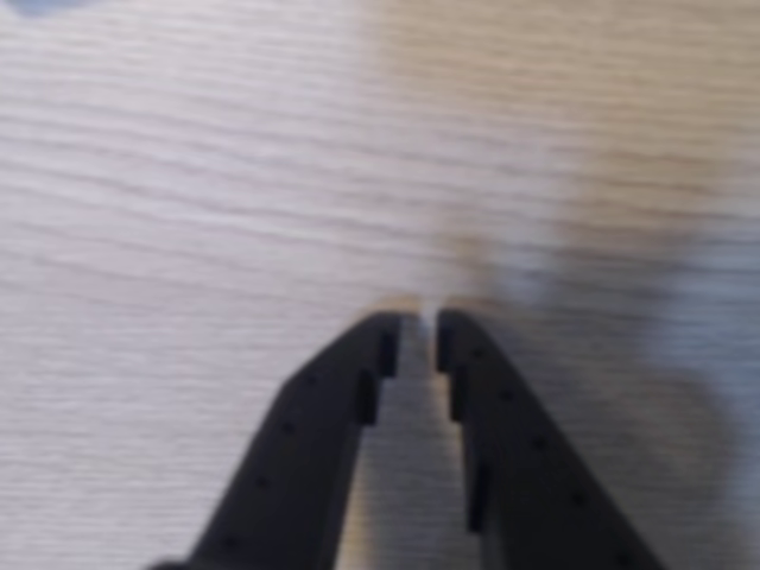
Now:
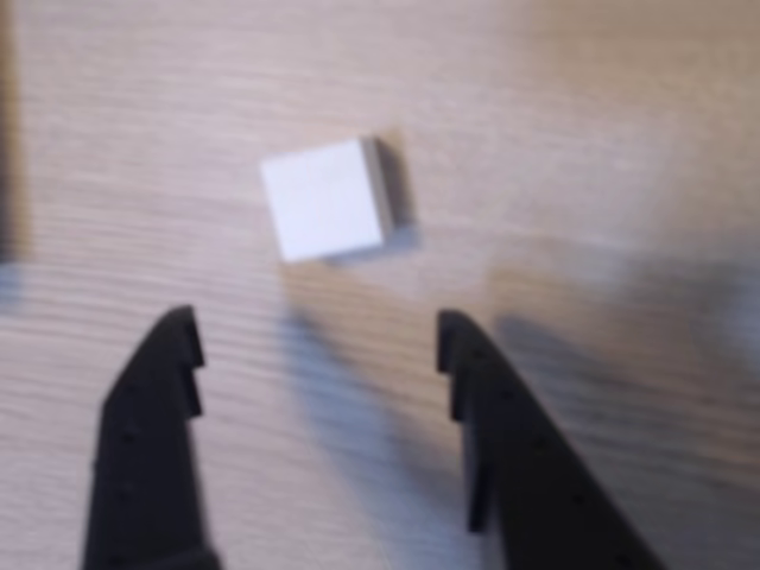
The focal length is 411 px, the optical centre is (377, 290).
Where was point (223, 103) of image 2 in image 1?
out of view
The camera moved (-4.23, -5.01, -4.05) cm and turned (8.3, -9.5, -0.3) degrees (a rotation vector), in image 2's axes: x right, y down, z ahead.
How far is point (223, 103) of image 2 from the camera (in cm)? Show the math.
Same point in image 1: out of view, so can't triangulate
Depth by eye: about 13.6 cm
